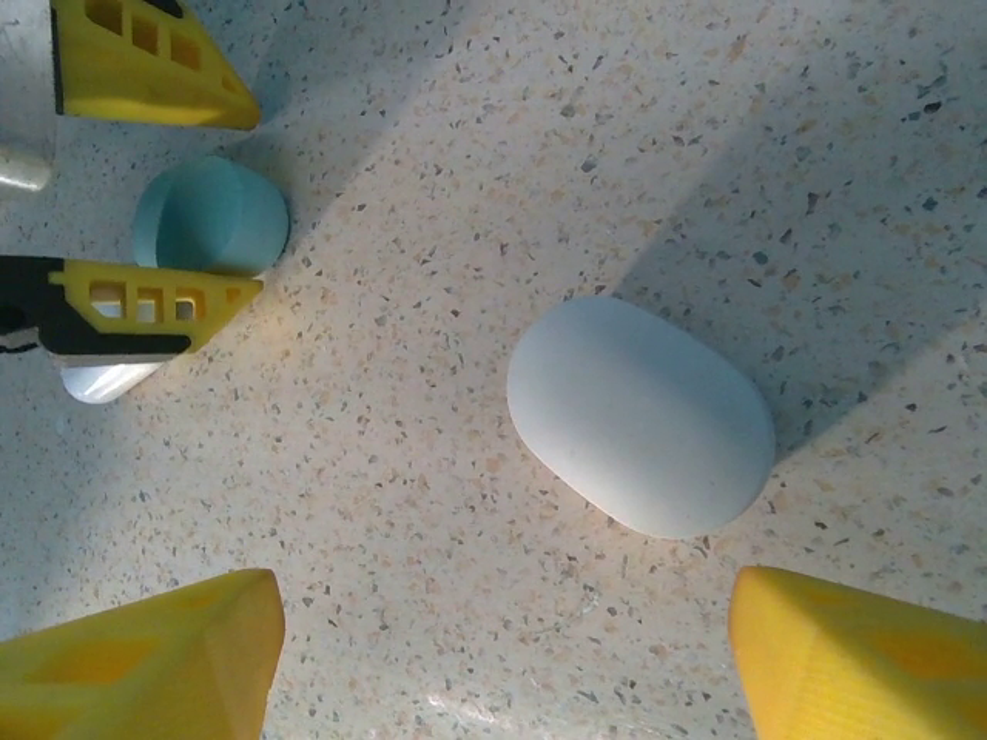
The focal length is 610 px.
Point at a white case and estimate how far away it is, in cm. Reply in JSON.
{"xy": [640, 418], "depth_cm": 12.2}
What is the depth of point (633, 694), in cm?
14.5
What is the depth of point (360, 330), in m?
0.194
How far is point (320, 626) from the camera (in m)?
0.194
